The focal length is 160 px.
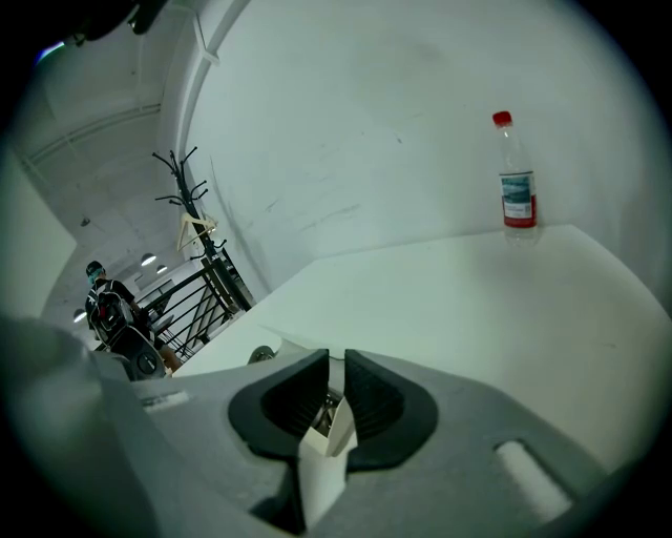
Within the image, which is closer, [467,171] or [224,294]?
[467,171]

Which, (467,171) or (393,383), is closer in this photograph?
(393,383)

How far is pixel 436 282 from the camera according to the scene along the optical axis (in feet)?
0.797

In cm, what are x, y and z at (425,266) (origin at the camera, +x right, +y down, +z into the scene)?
(18.0, -0.2, 29.5)

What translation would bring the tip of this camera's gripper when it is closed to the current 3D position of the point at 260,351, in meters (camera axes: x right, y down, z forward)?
(-0.102, 0.069, 0.095)

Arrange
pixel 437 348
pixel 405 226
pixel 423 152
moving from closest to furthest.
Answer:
pixel 437 348 → pixel 423 152 → pixel 405 226

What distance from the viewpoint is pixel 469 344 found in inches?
5.22

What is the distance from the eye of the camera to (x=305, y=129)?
0.411 meters

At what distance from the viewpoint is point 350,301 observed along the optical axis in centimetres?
30.5

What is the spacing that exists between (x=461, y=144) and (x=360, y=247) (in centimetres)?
39.8

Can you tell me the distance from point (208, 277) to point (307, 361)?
12.133 feet

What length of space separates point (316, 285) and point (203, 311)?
161.76 inches

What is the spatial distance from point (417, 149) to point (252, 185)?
733 mm

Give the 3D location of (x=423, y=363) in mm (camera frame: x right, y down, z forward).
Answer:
(94, 104, 144)

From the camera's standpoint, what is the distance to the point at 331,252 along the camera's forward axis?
2.015 ft

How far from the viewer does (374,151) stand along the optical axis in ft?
1.156

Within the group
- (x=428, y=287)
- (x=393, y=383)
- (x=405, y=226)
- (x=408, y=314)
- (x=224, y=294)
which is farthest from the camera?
(x=224, y=294)

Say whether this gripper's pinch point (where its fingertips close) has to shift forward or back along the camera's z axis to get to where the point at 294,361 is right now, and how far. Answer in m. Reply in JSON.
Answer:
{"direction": "back", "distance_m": 0.020}

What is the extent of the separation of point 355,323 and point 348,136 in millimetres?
465

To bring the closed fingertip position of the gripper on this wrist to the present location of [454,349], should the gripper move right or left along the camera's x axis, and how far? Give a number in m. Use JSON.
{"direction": "right", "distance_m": 0.135}

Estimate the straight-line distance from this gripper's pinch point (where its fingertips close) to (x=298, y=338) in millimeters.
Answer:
183

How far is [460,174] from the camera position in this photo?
0.273 meters

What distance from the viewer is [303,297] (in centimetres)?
39.7

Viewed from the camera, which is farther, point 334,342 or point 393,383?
point 334,342

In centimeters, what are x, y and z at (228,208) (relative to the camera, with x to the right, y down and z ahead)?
(-76.0, -41.2, 95.5)

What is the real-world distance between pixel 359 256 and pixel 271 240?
0.545m

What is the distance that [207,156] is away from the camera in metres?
0.821
